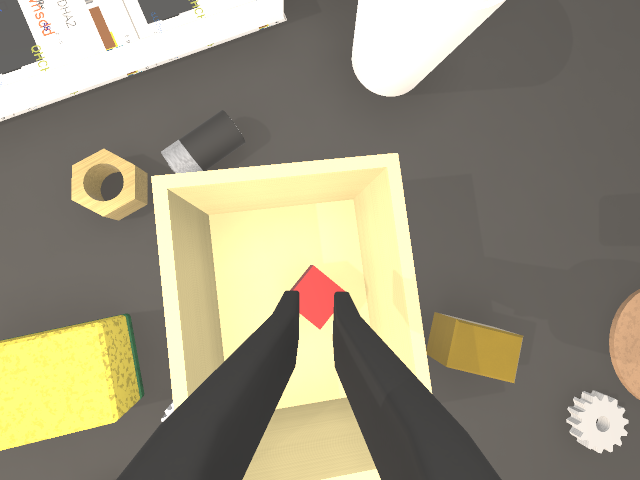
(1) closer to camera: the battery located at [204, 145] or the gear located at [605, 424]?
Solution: That's the battery.
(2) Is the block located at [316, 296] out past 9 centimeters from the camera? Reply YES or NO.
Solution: YES.
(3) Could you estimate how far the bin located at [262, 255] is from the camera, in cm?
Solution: 24.0 centimeters, roughly.
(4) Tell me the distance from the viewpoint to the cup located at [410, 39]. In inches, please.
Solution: Approximately 7.2 inches.
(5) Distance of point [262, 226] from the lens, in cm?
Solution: Point [262, 226] sits about 24.1 centimeters away.
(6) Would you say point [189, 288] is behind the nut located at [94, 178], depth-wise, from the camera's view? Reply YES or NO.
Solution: NO.
